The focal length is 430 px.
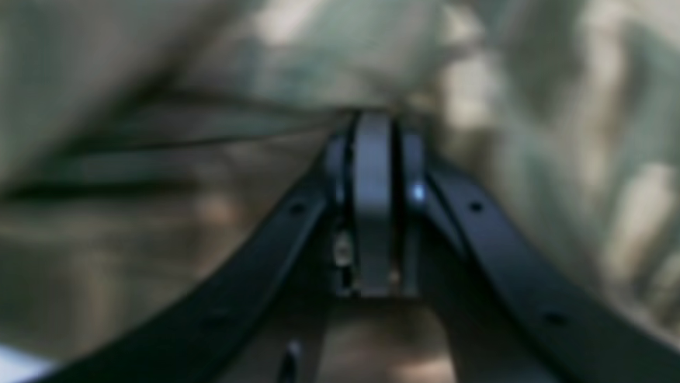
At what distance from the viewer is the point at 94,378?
0.173 feet

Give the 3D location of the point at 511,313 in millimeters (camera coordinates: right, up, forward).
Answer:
(24, -17, 57)

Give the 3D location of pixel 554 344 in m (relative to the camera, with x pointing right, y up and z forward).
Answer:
(0.027, -0.019, 0.051)

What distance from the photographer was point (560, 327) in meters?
0.054

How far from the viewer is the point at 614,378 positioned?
46 millimetres

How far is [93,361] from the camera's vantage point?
0.181 feet

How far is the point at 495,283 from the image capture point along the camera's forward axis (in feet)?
0.204

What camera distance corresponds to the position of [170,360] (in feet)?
0.179

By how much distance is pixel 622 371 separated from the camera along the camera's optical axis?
47mm

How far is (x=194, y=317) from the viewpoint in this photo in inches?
2.42

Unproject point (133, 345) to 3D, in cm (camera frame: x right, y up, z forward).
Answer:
(-2.5, -1.9, 5.7)

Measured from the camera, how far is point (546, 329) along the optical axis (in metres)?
0.054
